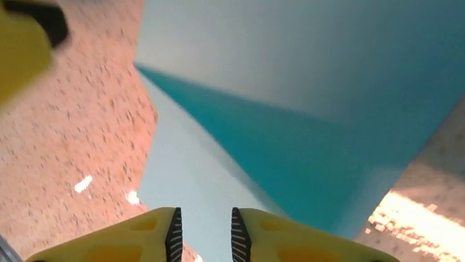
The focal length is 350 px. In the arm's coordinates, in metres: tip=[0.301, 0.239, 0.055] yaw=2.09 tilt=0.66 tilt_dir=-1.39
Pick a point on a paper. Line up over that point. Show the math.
Paper: pixel (317, 10)
Where the gripper would land: (285, 158)
Error right in the image ≈ 0.008 m
Error up in the image ≈ 0.055 m
Image right, in the arm's axes = (cos(yaw), sin(yaw)) = (cos(2.09), sin(2.09)) = (-0.496, 0.868)
Image up, in the arm's axes = (-sin(yaw), cos(yaw)) = (-0.868, -0.496)
Move = error right · image right + error up · image up = 0.008 · (-0.496, 0.868) + 0.055 · (-0.868, -0.496) = (-0.052, -0.020) m
Target = tip + move = (0.301, 0.239) + (-0.052, -0.020) = (0.249, 0.219) m
Distance to move = √((-0.052)² + (-0.020)²) = 0.056 m
Lined up before the move (within 0.02 m)? 0.056 ≥ 0.02, so no
